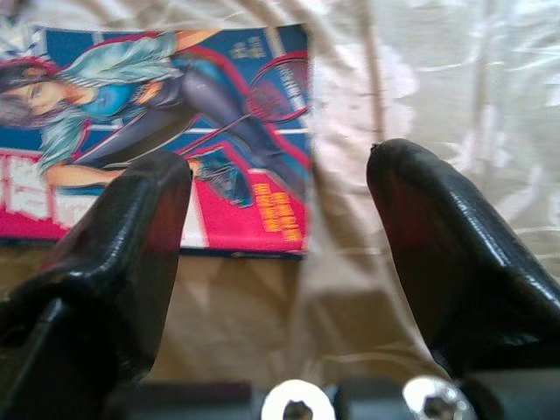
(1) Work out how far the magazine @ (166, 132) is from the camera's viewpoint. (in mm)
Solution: about 205mm
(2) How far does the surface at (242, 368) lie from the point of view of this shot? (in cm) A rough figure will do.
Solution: about 18cm
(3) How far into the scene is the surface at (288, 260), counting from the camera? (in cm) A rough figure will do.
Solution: about 19cm
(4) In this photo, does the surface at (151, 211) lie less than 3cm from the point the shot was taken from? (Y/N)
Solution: N
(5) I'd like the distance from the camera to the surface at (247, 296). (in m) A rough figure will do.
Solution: about 0.18m
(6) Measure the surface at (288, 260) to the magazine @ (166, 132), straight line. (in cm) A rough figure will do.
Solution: about 10cm
